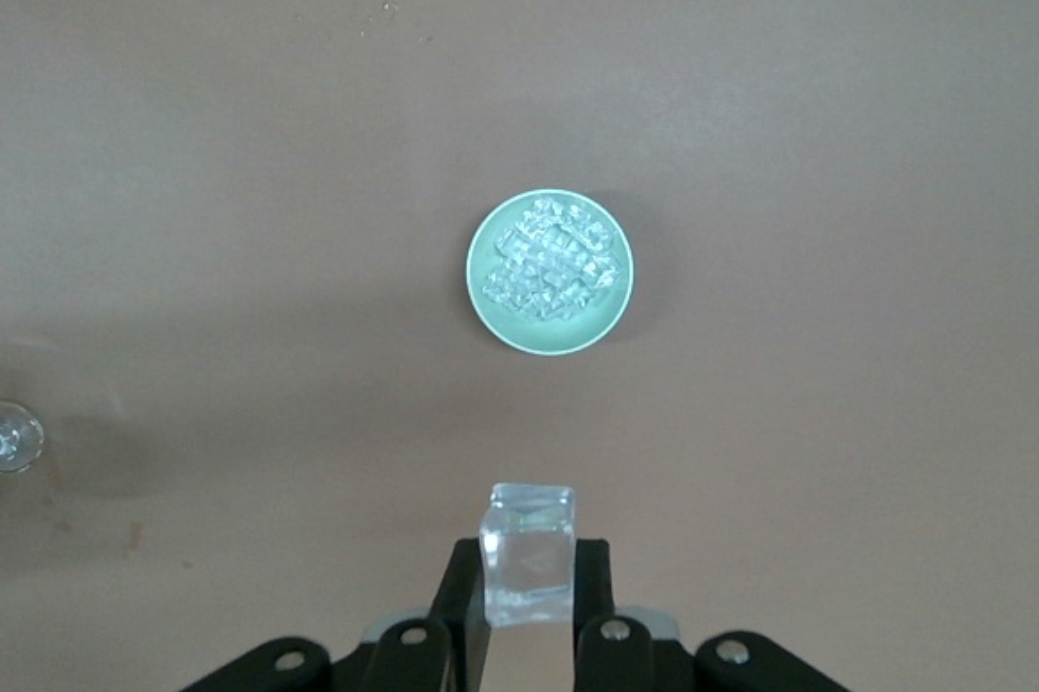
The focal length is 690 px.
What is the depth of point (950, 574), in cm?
67.2
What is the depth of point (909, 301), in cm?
61.7
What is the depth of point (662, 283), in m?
0.61
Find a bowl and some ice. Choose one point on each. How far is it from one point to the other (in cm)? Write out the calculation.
Bowl: pixel (480, 274), depth ≈ 56.4 cm
Ice: pixel (557, 261), depth ≈ 57.6 cm
Offset in the image plane ≈ 6.3 cm
Depth offset = 57.6 - 56.4 = 1.2 cm
Distance = sqrt(offset in the image plane^2 + depth offset^2) = sqrt(6.3^2 + 1.2^2) = 6.4 cm
